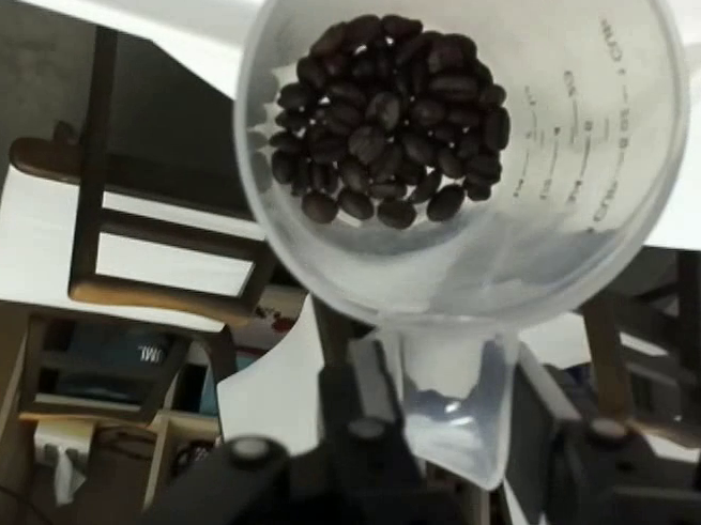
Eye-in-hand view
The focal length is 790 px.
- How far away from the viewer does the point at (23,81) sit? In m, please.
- Roughly 1.854 m.
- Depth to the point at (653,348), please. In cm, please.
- Estimated at 140.9 cm.
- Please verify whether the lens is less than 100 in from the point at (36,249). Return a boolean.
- True
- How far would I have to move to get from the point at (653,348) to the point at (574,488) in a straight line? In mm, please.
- approx 1387 mm
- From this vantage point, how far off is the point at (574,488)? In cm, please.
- 11.8 cm, roughly.
